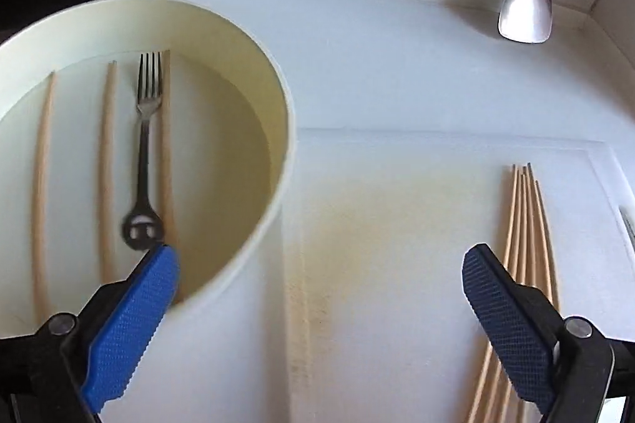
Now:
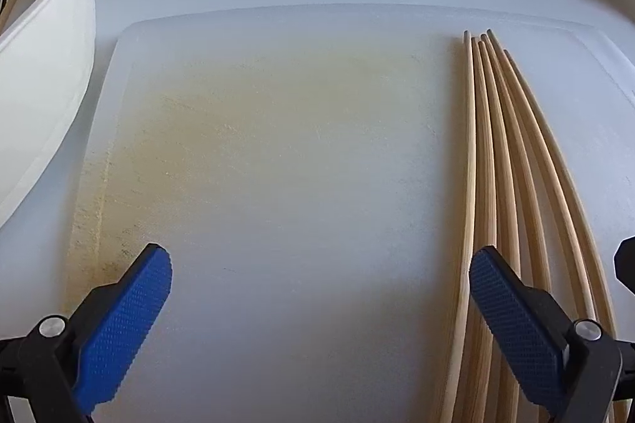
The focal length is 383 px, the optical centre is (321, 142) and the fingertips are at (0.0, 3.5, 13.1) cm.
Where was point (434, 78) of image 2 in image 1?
[491, 205]
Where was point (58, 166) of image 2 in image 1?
[260, 251]
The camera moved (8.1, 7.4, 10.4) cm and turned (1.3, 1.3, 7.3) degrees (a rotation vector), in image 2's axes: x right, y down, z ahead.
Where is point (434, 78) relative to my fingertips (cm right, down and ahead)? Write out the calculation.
Match in image 1: (491, 205)
Lens distortion: too large to triangulate
Estimated depth: about 19.3 cm
Right of the camera: about 5.9 cm
Down from the camera: about -3.3 cm
From the fingertips = (right, down, depth) - fingertips = (5.9, -3.3, 19.3) - (0.0, 3.5, 13.1) = (5.9, -6.8, 6.2) cm
Between the fingers? no
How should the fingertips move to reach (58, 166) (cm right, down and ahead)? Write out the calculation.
Match in image 1: (260, 251)
Lens distortion: too large to triangulate
Estimated depth: about 14.6 cm
Right of the camera: about -12.1 cm
Down from the camera: about 1.1 cm
From the fingertips = (right, down, depth) - fingertips = (-12.1, 1.1, 14.6) - (0.0, 3.5, 13.1) = (-12.1, -2.4, 1.5) cm
Between the fingers? no
